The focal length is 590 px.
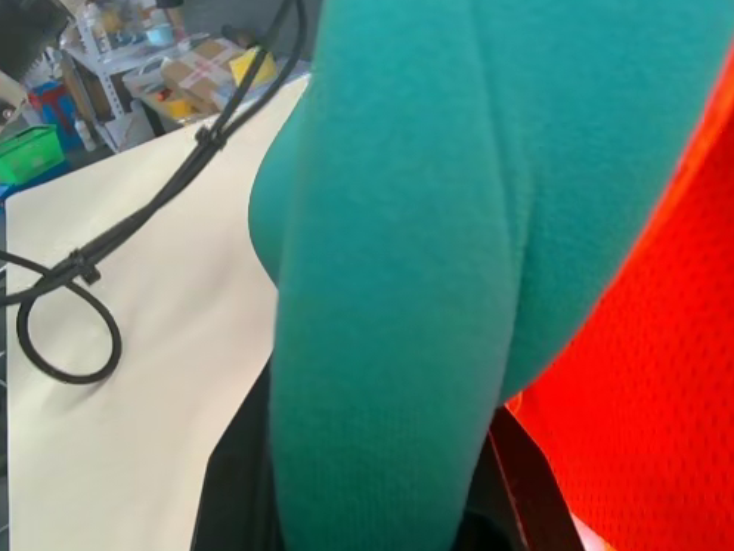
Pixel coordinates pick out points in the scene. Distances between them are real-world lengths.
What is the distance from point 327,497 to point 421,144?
0.112 ft

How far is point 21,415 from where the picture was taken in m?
0.34

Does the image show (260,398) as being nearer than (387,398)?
No

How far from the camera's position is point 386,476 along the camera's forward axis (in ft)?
0.18

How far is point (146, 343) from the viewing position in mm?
374

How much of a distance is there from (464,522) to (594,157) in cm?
3.8

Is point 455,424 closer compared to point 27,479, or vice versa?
point 455,424

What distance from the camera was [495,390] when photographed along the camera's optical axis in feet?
0.19

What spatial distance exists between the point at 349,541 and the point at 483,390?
20 mm

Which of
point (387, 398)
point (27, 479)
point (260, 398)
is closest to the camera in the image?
point (387, 398)

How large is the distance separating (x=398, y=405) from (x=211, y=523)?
0.078 feet

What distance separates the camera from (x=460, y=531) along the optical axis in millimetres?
61

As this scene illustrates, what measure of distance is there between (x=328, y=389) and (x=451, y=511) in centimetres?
1.8

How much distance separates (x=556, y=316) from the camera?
6.1 centimetres

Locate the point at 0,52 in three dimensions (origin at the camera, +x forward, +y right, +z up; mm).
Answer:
(236, -156, 95)

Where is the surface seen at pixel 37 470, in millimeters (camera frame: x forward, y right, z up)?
(309, -185, -110)

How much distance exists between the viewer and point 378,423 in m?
0.05

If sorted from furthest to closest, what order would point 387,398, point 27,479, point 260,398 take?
point 27,479
point 260,398
point 387,398

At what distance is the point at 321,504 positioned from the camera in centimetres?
5.6

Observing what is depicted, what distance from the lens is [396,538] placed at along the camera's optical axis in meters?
0.06

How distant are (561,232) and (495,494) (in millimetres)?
28

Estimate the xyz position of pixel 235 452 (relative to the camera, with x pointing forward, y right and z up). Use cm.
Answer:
(6.5, -1.5, -2.0)
